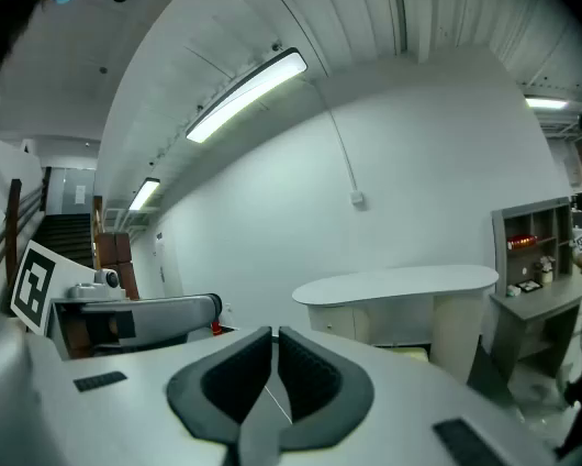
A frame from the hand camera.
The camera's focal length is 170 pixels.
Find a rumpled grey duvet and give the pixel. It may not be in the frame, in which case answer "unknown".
unknown
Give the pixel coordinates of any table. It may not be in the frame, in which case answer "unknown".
(402, 286)
